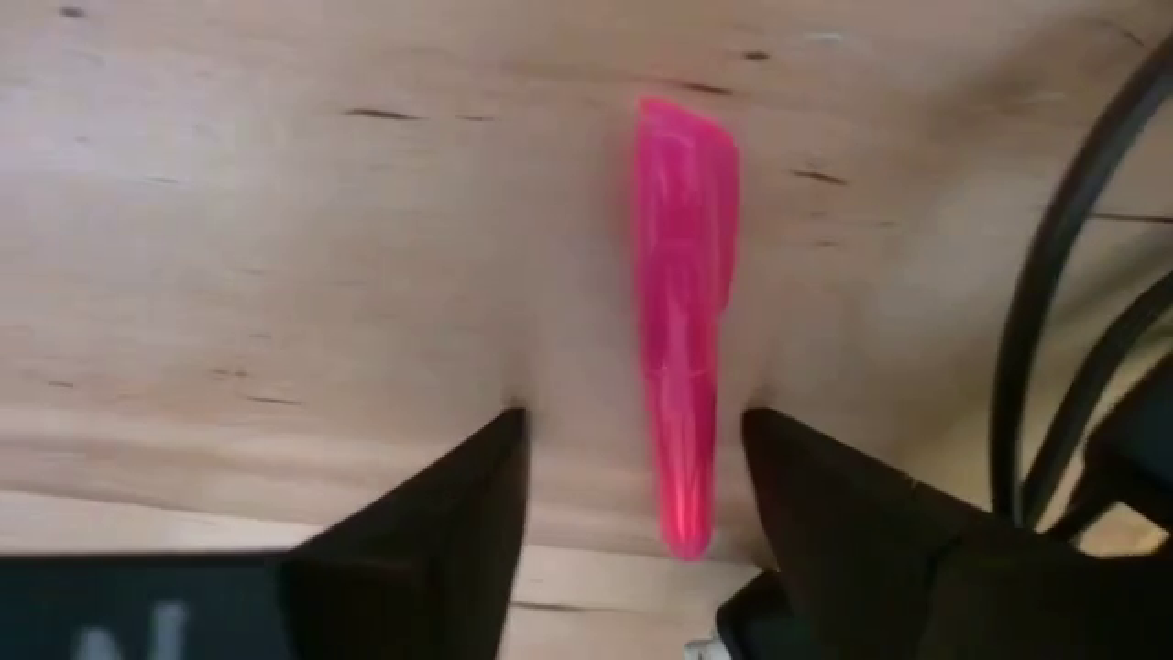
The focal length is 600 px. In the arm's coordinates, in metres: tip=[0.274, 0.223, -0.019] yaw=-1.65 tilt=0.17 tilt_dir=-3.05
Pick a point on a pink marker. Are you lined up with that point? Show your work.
Pink marker: pixel (686, 149)
Where the gripper would land: (646, 439)
Offset right in the picture ≈ 0.002 m
Offset up in the picture ≈ 0.054 m
Picture right, in the arm's axes = (cos(yaw), sin(yaw)) = (cos(-1.65), sin(-1.65)) = (-0.079, -0.997)
Picture up, in the arm's axes = (-sin(yaw), cos(yaw)) = (0.997, -0.079)
Move = offset right × picture right + offset up × picture up = 0.002 × (-0.079, -0.997) + 0.054 × (0.997, -0.079) = (0.054, -0.006) m
New position = tip + move = (0.274, 0.223) + (0.054, -0.006) = (0.328, 0.217) m
Distance to move = √(0.054² + (-0.006)²) = 0.054 m
Lined up (within 0.02 m)? 0.054 ≥ 0.02, so no
